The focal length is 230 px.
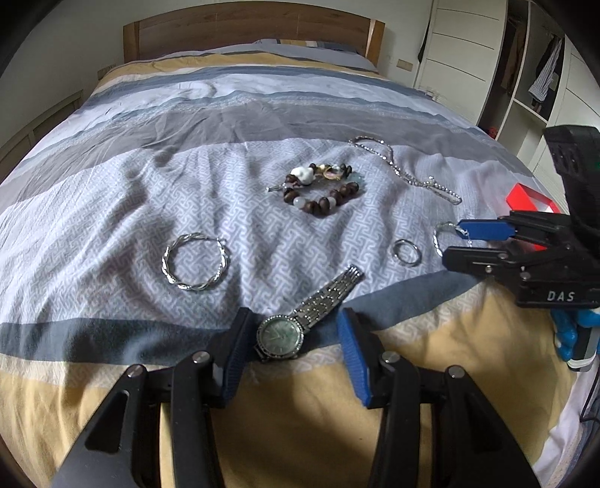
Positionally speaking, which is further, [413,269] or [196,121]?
[196,121]

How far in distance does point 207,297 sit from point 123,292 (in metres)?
0.048

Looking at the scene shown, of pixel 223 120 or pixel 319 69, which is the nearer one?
pixel 223 120

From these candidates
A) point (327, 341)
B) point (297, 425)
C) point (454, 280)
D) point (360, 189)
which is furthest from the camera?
point (360, 189)

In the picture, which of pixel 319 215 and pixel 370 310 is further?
pixel 319 215

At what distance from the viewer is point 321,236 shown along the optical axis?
141mm

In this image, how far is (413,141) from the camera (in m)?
0.303

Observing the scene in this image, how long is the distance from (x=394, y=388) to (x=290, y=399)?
0.046 metres

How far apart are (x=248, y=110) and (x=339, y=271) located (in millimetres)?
283

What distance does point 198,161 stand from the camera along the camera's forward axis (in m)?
0.185

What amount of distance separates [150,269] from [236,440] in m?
0.097

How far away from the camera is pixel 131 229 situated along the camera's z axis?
12.0cm

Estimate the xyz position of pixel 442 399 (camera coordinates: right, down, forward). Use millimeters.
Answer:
(47, 50, 51)

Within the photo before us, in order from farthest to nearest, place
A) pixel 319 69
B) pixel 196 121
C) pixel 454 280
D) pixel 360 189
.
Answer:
pixel 319 69, pixel 196 121, pixel 360 189, pixel 454 280

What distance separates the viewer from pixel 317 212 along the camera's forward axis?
0.501 ft

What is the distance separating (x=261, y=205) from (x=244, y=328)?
8.6 centimetres

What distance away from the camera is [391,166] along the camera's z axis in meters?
0.223

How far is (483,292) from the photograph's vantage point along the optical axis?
0.414 ft

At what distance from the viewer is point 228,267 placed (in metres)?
0.119

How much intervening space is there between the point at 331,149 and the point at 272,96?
0.794 ft

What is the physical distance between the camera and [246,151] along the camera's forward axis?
8.01 inches

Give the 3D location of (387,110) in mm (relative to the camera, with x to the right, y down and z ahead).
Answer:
(189, -290, 414)

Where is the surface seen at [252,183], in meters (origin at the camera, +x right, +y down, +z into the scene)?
(-0.036, -0.046, 0.168)
